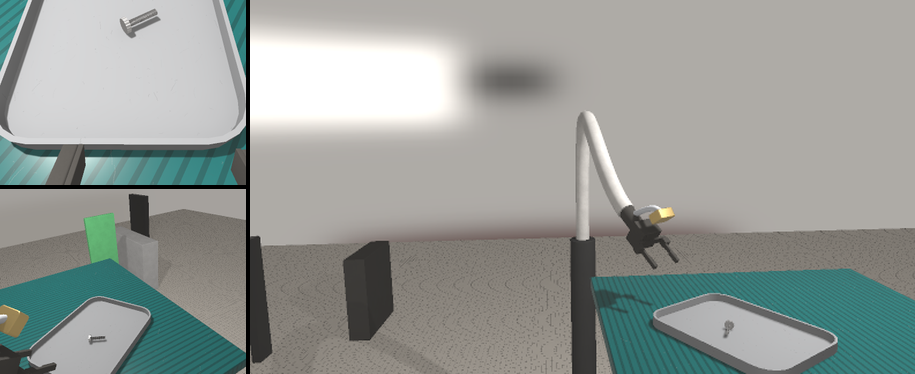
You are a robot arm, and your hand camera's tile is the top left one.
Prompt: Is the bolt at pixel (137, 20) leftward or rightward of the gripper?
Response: For the bolt at pixel (137, 20), it's left.

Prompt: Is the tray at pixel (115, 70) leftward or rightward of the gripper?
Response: For the tray at pixel (115, 70), it's left.

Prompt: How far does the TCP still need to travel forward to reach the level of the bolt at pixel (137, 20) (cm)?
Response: 18.6 cm or so.

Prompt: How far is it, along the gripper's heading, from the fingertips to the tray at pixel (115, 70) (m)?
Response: 0.145 m ahead.

